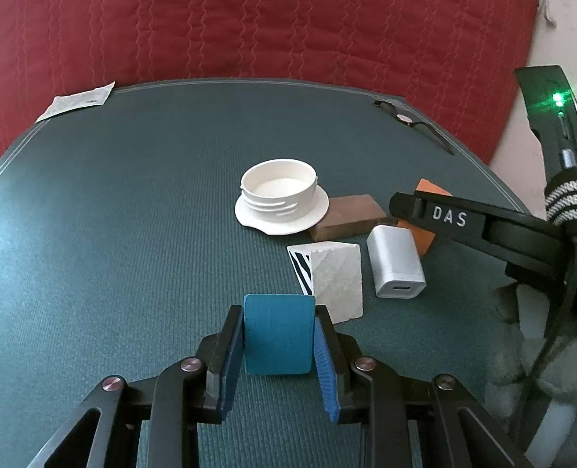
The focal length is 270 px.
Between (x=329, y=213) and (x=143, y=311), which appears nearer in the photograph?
(x=143, y=311)

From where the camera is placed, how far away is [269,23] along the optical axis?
0.398 m

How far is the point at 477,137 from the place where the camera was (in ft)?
2.237

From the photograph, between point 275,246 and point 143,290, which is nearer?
point 143,290

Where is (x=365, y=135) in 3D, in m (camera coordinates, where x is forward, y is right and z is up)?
(0.331, 0.101, 0.130)

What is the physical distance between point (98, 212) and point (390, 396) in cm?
21.3

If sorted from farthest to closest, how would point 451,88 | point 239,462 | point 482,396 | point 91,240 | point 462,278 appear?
point 451,88
point 462,278
point 91,240
point 482,396
point 239,462

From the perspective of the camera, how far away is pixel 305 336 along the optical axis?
110 mm

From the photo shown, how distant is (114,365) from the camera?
3.97 inches

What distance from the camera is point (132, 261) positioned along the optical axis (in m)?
0.146

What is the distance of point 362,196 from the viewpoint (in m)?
0.202

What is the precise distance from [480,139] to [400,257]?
851mm

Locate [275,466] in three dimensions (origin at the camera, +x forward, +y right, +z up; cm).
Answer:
(8.4, -0.5, -9.8)

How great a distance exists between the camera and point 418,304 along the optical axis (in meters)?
0.156

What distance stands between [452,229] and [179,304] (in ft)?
0.452

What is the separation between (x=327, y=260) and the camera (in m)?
0.137

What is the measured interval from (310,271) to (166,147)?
20.3 centimetres

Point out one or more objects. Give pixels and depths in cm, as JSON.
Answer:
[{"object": "blue block", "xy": [278, 336], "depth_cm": 10.9}]
